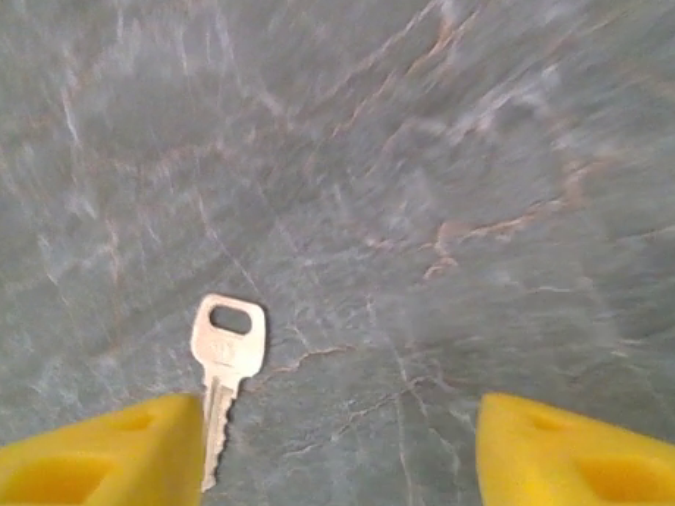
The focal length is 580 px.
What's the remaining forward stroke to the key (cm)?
5
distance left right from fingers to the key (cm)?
left: 3
